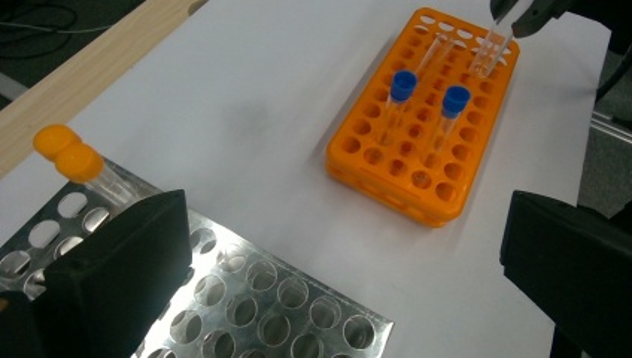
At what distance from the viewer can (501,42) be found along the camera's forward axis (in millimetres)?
221

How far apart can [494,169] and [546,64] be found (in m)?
0.187

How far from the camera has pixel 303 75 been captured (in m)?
0.383

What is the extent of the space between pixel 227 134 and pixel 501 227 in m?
0.290

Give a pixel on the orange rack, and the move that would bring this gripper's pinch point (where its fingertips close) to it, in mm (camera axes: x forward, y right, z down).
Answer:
(416, 149), offset (173, 80, -34)

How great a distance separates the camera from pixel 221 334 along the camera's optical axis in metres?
0.191

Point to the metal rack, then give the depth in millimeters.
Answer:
(261, 297), 202 millimeters

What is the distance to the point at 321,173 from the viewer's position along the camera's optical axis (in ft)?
1.070

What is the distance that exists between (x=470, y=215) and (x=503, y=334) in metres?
0.106

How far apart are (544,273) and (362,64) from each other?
1.184 feet

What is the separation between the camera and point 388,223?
30.7 centimetres

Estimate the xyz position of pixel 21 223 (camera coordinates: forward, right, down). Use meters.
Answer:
(0.288, -0.264, 0.039)

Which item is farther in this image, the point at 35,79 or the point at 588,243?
the point at 35,79

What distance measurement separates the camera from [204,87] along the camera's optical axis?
0.369m

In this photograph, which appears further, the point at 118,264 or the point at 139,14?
the point at 139,14

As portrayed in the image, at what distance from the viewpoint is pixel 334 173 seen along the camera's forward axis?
30.6 cm

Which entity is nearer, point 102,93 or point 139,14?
point 102,93

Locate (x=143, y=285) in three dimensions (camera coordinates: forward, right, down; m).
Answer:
(0.069, -0.037, 0.023)

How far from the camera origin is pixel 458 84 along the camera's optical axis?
1.070ft
